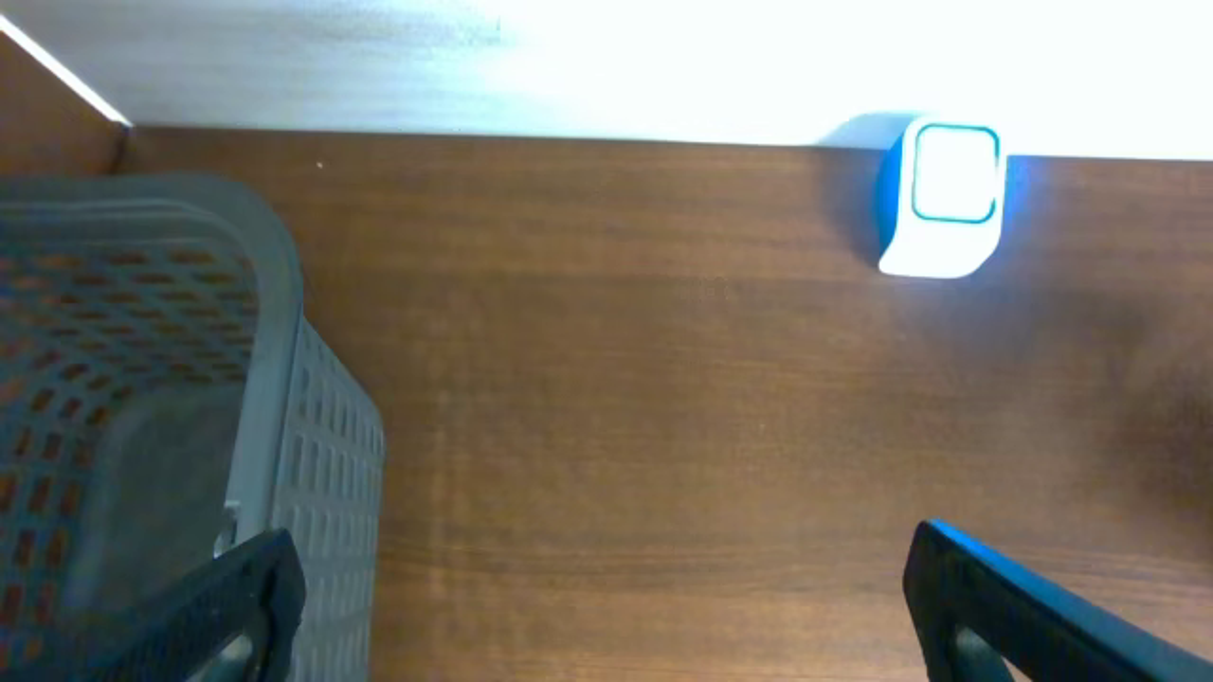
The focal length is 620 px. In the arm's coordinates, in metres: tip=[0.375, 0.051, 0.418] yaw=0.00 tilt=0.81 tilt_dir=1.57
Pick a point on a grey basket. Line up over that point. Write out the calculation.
Grey basket: pixel (154, 281)
Spot straight below the gripper: (604, 567)
Gap right in the image ≈ -0.261 m
Gap up in the image ≈ 0.150 m
Image right, in the arm's axes = (cos(yaw), sin(yaw)) = (cos(0.00), sin(0.00)) = (1.000, 0.000)
Image up, in the arm's axes = (-sin(yaw), cos(yaw)) = (0.000, 1.000)
Move = gap right × image right + gap up × image up = -0.261 × (1.000, 0.000) + 0.150 × (0.000, 1.000) = (-0.261, 0.150) m
Goal = tip + move = (0.375, 0.051) + (-0.261, 0.150) = (0.114, 0.201) m
Distance to move = √((-0.261)² + 0.150²) = 0.301 m
Already lined up (within 0.02 m)? 0.301 ≥ 0.02, so no
